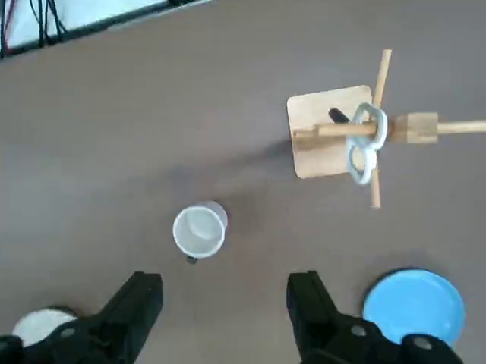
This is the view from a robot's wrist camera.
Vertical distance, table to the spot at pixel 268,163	0 mm
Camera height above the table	595 mm
